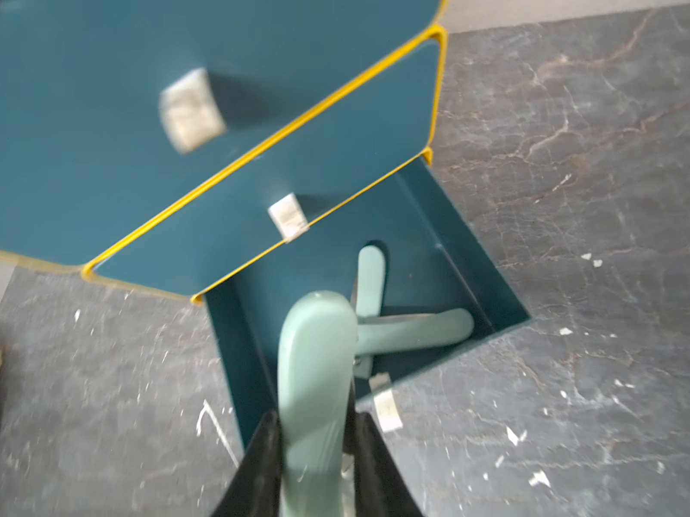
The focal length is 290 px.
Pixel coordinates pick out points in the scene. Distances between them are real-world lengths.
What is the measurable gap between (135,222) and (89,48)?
0.214 ft

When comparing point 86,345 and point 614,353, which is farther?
point 86,345

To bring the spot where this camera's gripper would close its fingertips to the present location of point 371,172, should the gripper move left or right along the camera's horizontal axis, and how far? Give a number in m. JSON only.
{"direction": "right", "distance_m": 0.022}

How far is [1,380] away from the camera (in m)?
0.30

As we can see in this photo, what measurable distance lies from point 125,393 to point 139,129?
28.4 cm

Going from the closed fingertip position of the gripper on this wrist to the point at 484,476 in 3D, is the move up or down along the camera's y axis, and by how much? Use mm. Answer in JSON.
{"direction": "down", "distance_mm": 84}

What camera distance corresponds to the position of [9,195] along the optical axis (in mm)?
83

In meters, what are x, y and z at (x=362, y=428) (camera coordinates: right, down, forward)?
(0.004, 0.045, 0.082)

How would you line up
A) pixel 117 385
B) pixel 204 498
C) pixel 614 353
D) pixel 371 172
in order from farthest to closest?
1. pixel 117 385
2. pixel 204 498
3. pixel 614 353
4. pixel 371 172

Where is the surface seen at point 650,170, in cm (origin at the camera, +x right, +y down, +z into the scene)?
(22.3, -6.0, 23.3)

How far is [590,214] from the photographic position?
0.23m

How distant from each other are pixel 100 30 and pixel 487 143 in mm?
272

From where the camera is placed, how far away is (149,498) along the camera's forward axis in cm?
23.6

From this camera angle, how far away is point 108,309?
298 millimetres

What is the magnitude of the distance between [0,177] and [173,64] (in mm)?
61

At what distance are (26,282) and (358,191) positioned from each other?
446 mm

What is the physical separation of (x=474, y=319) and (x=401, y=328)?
2.12 inches

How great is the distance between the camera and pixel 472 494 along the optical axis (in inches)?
7.84

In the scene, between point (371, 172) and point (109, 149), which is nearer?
point (109, 149)

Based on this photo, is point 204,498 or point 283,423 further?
point 204,498

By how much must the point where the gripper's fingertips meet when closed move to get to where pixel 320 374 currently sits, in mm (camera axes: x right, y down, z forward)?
(0, -19, -9)

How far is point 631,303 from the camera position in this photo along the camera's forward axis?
0.21m

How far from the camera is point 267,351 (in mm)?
247

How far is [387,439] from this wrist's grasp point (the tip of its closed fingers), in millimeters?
147

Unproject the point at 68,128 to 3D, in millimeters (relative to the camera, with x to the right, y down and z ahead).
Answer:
(-81, -36, 78)

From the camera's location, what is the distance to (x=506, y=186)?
9.85 inches

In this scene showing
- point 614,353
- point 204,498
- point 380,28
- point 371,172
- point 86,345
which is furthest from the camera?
point 86,345
